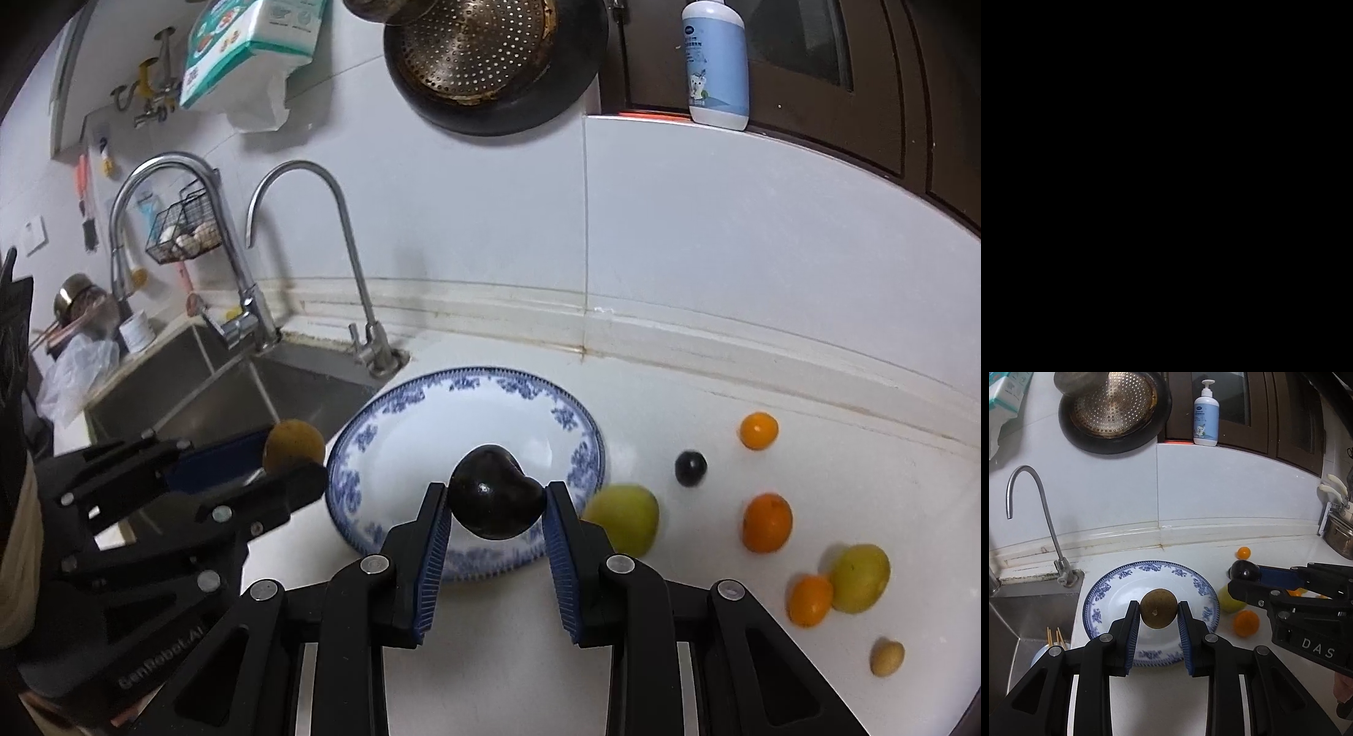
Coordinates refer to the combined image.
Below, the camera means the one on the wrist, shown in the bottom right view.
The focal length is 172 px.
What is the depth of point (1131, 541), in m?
0.41
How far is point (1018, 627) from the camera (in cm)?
36.5
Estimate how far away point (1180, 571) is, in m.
0.33
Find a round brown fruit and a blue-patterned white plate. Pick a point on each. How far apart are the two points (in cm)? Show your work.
Round brown fruit: at (1158, 608), depth ~ 10.9 cm
Blue-patterned white plate: at (1188, 581), depth ~ 31.2 cm
Offset across the image ~ 5.6 cm
Depth offset = 31.2 - 10.9 = 20.3 cm
Straight-line distance = sqrt(offset across the image**2 + depth offset**2) = sqrt(5.6**2 + 20.3**2) = 21.1 cm
